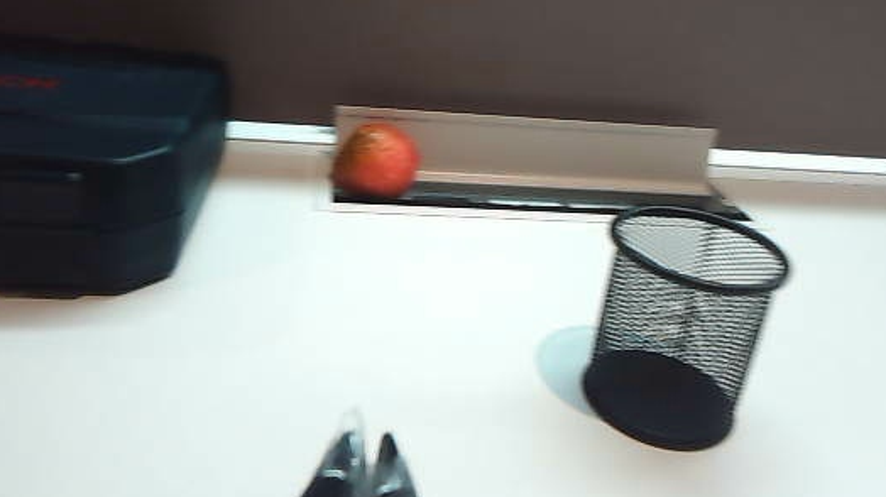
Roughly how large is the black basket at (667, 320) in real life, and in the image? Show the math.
Actual size ≈ 13.0 cm
Edges: (636, 439), (711, 214)
Apparent size = √((711 - 636)² + (439 - 214)²) = 237 px
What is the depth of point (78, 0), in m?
0.668
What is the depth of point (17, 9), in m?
0.666
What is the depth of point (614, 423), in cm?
40.7
